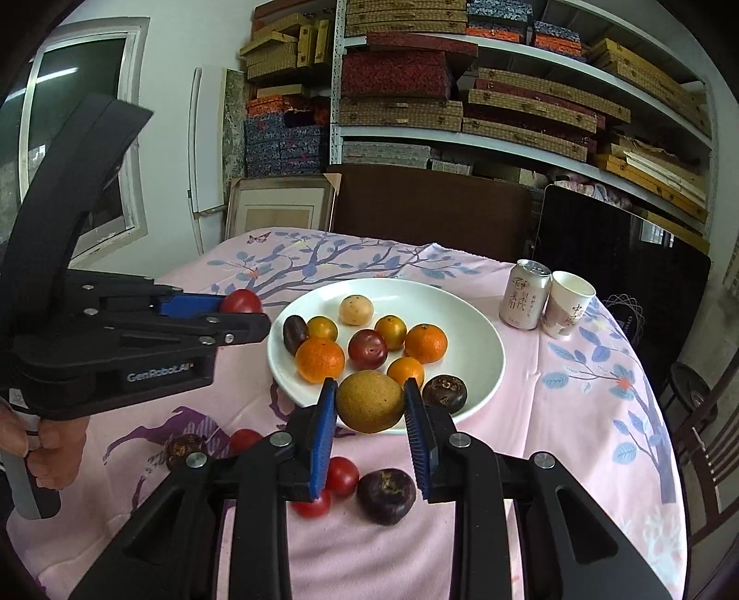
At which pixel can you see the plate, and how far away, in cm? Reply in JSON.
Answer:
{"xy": [481, 333], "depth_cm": 32.6}

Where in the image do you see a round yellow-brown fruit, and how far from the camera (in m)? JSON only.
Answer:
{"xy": [370, 400], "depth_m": 0.109}

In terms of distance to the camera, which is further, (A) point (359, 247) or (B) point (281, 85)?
(B) point (281, 85)

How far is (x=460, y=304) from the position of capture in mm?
368

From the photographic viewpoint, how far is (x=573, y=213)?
2.627ft

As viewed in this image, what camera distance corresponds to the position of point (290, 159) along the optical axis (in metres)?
1.289

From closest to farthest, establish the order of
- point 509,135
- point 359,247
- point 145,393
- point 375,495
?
1. point 145,393
2. point 375,495
3. point 359,247
4. point 509,135

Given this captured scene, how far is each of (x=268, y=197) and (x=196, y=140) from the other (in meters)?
0.533

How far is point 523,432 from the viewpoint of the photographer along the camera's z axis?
0.757 feet

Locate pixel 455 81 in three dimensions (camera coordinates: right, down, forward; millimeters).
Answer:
(356, -993, 864)

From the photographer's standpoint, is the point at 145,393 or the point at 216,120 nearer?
the point at 145,393

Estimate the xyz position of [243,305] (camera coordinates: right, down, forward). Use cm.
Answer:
(-7.9, -0.6, 16.4)

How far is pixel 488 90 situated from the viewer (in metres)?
0.781

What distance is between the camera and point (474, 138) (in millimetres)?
914

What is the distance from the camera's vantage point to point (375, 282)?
0.407 metres

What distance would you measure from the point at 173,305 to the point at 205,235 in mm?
1504

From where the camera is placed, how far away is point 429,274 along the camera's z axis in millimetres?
500

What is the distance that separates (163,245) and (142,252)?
12.7 centimetres

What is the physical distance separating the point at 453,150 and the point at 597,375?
1.156 metres
